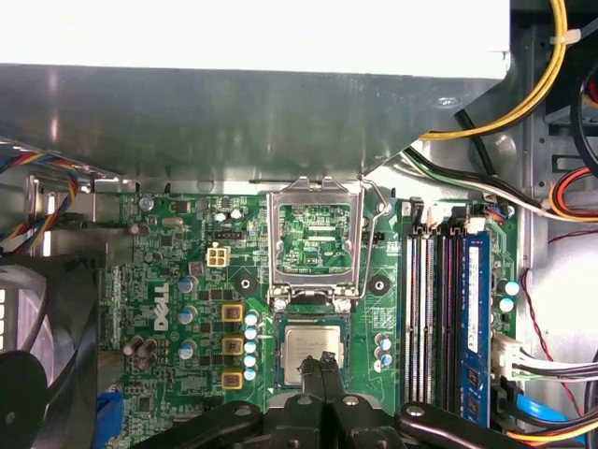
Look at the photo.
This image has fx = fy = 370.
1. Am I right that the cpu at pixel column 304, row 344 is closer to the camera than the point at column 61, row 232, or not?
No
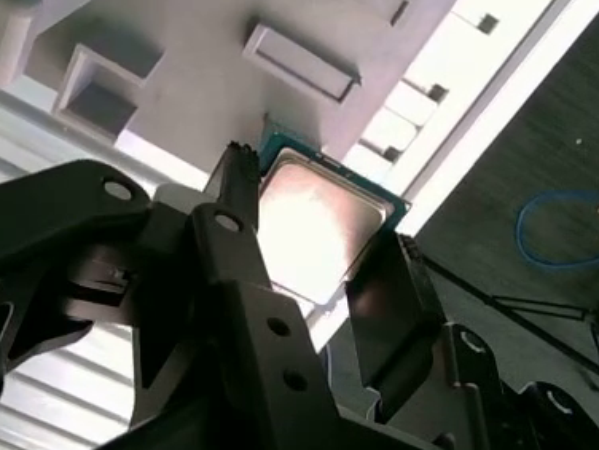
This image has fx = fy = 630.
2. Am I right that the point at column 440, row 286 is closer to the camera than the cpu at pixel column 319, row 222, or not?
No
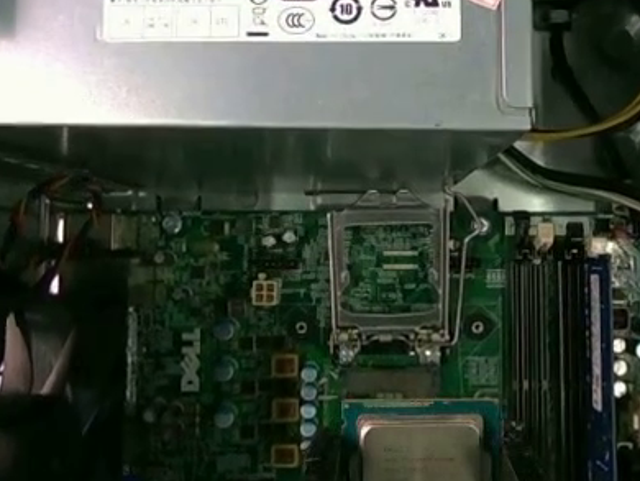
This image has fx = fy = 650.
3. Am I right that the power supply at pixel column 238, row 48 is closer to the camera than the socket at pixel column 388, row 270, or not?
Yes
